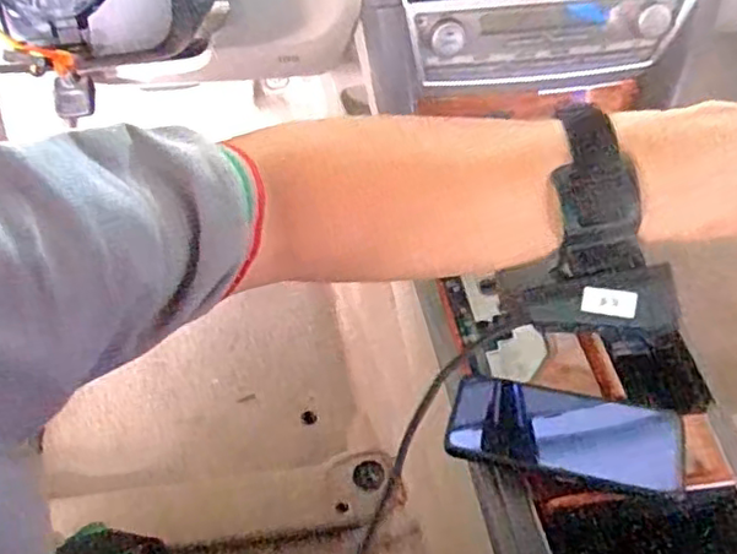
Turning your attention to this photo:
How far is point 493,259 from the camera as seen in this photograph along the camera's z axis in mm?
363

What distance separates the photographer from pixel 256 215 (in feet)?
1.03

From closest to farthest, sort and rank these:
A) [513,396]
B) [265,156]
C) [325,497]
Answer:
[265,156], [513,396], [325,497]

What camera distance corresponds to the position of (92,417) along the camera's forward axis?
88.5cm

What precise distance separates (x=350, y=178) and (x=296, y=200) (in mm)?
28

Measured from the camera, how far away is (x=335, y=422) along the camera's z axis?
877 mm

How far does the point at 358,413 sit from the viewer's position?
87.4cm

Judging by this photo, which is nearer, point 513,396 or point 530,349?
point 513,396

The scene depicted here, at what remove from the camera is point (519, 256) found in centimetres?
36.0

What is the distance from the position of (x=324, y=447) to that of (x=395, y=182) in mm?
571

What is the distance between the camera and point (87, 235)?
0.865 feet

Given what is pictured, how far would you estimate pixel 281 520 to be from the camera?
798 millimetres

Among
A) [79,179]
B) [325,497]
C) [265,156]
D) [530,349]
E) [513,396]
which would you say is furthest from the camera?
[325,497]

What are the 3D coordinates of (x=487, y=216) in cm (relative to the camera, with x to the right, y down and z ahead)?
(5.7, -2.9, 35.4)

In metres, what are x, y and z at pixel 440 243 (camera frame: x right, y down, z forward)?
(0.035, -0.017, 0.360)

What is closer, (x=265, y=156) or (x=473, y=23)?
(x=265, y=156)

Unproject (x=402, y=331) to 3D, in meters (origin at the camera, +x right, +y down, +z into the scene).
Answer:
(0.041, 0.066, 0.883)

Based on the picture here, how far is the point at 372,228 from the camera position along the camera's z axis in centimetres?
35.7

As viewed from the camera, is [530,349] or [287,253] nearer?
[287,253]

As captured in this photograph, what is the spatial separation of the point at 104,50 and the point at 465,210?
0.978 ft

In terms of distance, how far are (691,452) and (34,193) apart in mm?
475

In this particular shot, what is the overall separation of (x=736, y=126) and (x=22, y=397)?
1.072 ft

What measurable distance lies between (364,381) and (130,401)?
0.981 feet
